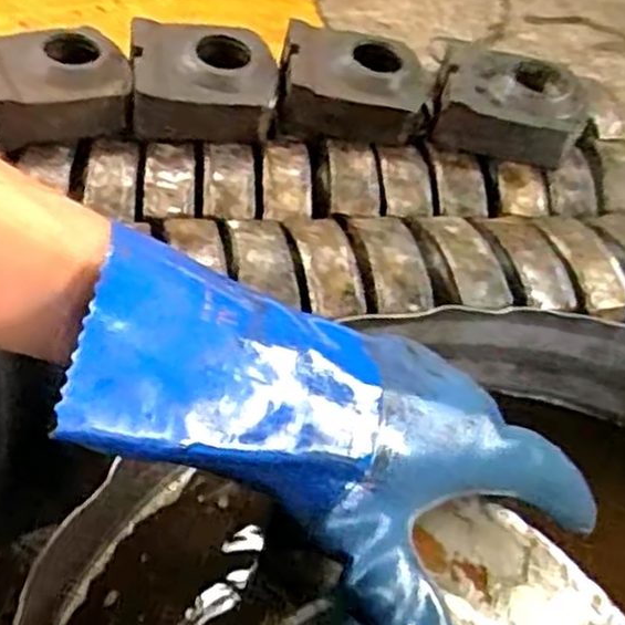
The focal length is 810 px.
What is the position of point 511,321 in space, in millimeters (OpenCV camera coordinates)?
(135, 6, 576)

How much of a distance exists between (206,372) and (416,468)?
94 mm

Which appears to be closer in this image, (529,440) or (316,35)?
(529,440)

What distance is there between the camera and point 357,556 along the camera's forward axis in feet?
1.031

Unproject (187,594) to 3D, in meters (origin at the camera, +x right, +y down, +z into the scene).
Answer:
(-0.075, 0.169, 0.477)

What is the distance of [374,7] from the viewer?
1.874m

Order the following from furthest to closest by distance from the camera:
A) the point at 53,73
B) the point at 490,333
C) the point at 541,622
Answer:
1. the point at 53,73
2. the point at 490,333
3. the point at 541,622

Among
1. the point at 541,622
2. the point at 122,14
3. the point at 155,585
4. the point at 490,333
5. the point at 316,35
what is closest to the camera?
the point at 541,622

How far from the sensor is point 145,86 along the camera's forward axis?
3.355ft

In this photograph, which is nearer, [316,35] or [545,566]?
[545,566]

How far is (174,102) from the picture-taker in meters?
1.023

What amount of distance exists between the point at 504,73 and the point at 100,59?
0.550m

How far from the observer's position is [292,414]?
0.970 ft

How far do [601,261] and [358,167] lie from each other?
312mm

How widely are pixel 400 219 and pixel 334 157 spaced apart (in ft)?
0.407

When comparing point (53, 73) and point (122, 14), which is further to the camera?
point (122, 14)

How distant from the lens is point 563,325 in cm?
57.6

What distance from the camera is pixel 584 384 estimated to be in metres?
0.614

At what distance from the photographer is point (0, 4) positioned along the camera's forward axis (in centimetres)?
167.9

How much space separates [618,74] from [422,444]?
5.497 feet

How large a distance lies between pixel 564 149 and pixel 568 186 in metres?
0.059

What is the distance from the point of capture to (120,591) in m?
0.470

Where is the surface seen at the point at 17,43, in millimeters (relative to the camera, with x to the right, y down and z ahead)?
(-387, -353, 1032)
